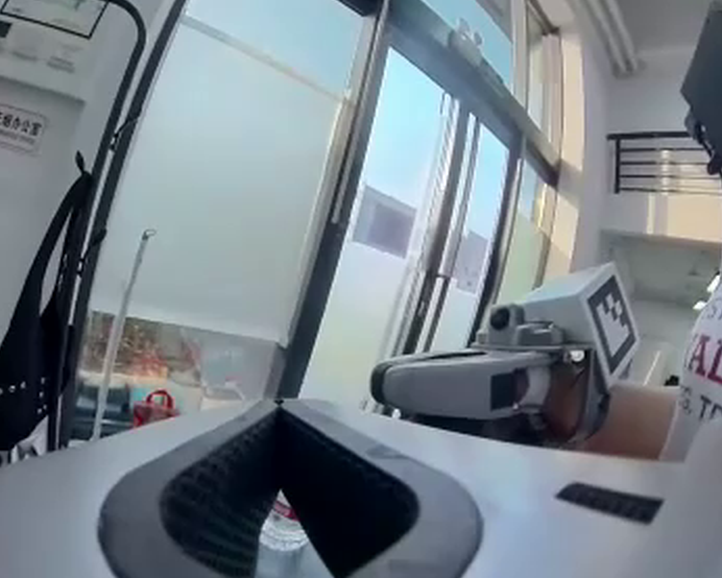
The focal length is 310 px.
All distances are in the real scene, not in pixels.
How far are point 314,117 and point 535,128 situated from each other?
2.286 m

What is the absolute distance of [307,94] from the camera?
1.336 meters

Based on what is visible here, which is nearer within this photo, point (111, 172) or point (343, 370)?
point (111, 172)

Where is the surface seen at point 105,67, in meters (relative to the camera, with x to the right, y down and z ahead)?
(-0.664, -0.604, 0.541)

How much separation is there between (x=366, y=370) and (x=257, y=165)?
1.318m

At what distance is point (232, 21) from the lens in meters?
1.019

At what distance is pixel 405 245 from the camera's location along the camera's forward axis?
74.41 inches

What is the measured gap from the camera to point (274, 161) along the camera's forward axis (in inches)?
51.09

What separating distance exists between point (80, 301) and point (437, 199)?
1957 mm

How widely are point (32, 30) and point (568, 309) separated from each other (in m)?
1.212

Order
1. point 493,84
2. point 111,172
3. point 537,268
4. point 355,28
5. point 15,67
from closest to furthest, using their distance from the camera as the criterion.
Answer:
1. point 15,67
2. point 111,172
3. point 355,28
4. point 493,84
5. point 537,268

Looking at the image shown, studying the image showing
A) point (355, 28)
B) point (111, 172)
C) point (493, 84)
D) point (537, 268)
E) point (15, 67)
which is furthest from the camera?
point (537, 268)

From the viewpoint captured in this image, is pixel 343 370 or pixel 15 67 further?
pixel 343 370

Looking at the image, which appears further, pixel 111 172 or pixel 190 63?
pixel 190 63

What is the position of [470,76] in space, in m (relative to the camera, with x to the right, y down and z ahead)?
(0.832, -1.427, 1.932)

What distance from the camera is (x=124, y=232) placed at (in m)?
0.953

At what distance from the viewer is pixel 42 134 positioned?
19.85 inches

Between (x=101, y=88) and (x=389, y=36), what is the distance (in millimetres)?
1577

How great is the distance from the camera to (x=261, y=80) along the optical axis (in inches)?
46.19

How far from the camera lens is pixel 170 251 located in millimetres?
1088

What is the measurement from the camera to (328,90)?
1.406 m

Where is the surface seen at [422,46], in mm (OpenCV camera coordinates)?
(464, -1479, 1683)

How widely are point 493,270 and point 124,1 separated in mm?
2701
